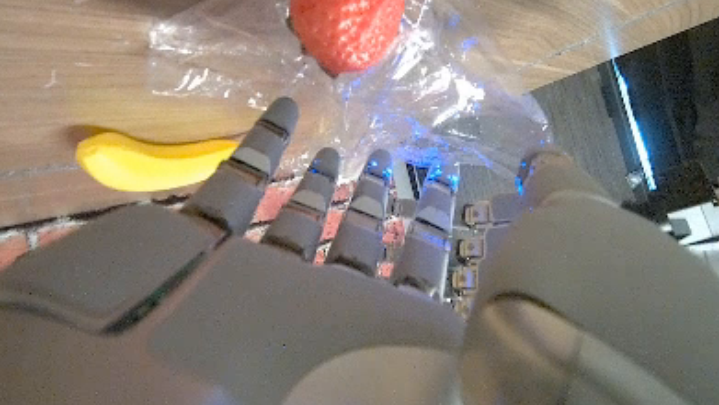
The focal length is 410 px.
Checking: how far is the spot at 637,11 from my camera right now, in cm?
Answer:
35.9 cm or so.
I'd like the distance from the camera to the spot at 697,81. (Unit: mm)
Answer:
Estimated at 1084 mm.
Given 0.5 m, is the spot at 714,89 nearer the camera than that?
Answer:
No
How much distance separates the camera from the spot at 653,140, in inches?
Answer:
It's roughly 54.0 in from the lens.
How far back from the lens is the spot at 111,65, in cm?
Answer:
Close to 19.1 cm.
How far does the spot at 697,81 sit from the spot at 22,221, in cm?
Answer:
Estimated: 151.9 cm.
